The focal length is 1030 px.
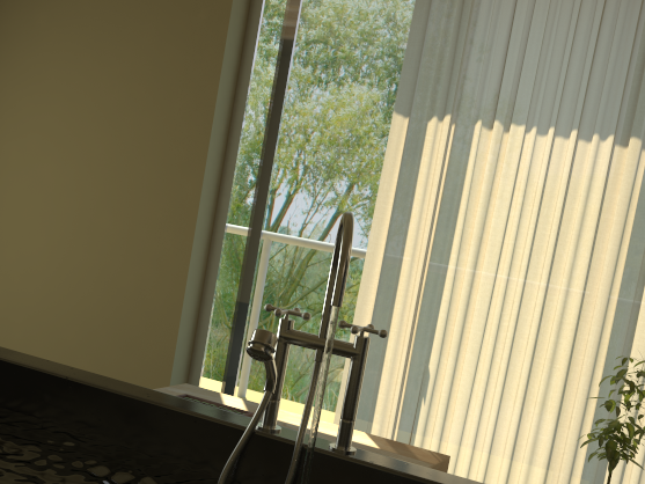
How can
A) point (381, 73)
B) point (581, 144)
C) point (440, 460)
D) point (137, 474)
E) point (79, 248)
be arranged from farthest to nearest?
point (79, 248) → point (381, 73) → point (581, 144) → point (440, 460) → point (137, 474)

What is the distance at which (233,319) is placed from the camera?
4727mm

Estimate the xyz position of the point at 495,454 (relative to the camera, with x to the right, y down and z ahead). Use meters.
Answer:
(0.67, 0.83, 4.02)

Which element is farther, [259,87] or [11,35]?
[11,35]

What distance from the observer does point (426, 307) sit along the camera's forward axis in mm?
4159

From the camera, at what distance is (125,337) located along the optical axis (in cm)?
475

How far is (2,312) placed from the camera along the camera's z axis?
5044 millimetres

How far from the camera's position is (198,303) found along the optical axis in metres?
4.77

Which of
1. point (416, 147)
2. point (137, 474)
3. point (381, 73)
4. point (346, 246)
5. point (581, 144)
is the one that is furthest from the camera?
point (381, 73)

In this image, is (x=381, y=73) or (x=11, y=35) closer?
(x=381, y=73)

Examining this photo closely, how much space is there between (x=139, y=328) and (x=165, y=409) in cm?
268

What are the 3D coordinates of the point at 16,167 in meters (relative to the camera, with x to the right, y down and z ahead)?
(-1.52, -0.37, 5.03)

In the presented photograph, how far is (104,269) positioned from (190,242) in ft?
1.59

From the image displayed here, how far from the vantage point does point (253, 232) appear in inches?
185

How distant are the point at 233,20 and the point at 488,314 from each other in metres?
1.74

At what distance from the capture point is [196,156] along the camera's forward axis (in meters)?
4.63

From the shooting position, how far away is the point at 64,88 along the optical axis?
4.93 metres

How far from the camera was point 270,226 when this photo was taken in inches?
184

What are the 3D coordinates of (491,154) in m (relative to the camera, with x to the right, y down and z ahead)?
(0.65, -0.34, 4.09)

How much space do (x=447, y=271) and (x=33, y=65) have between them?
7.65ft

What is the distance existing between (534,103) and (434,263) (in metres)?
0.72

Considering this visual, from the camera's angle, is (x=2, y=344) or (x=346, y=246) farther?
(x=2, y=344)

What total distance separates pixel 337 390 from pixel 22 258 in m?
1.73
